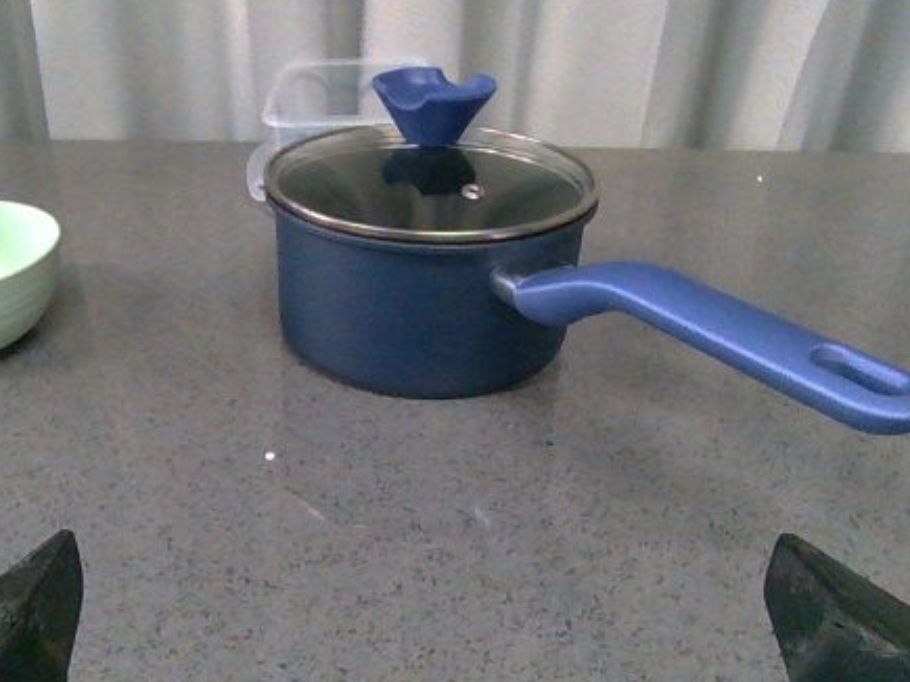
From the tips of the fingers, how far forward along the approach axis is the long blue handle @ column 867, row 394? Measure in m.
0.133 m
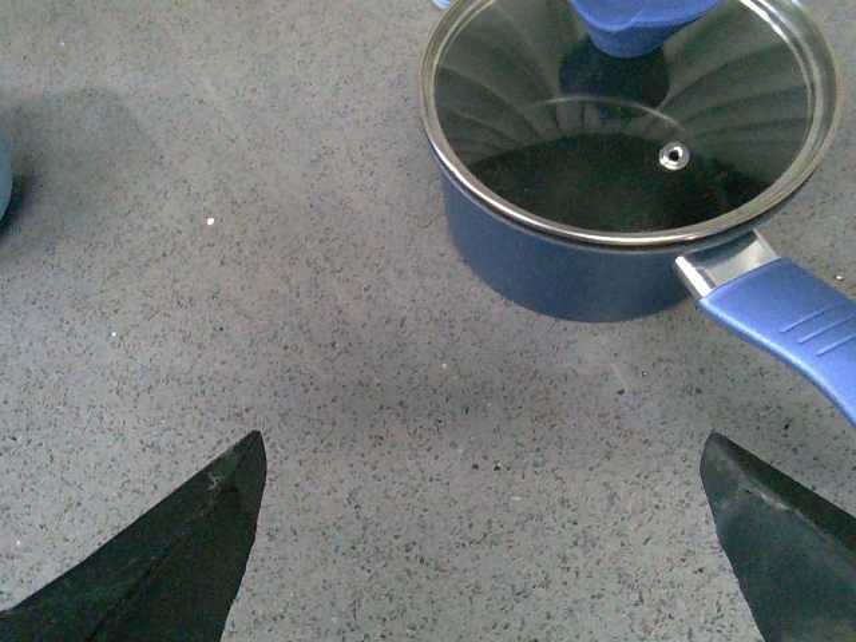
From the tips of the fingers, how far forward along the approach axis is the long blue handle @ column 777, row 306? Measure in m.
0.090 m
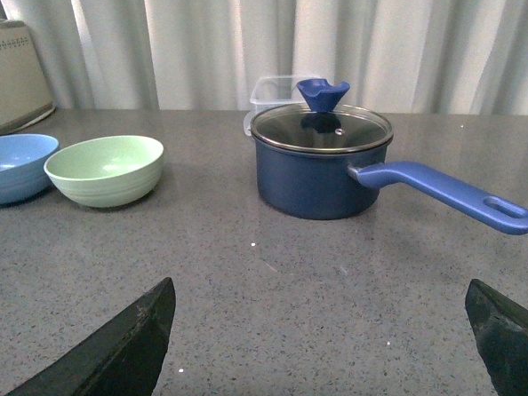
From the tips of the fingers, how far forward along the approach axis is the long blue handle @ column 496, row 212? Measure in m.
0.140 m
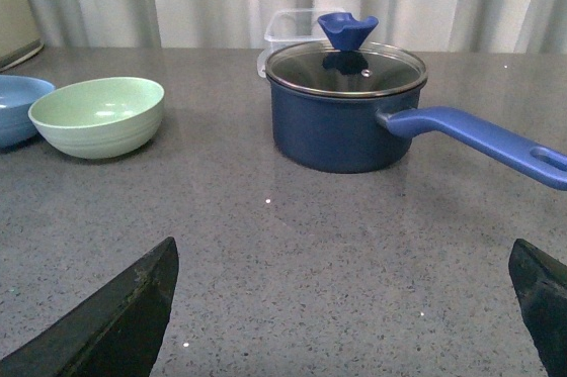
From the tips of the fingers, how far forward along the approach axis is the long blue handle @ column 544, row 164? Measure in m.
0.141 m
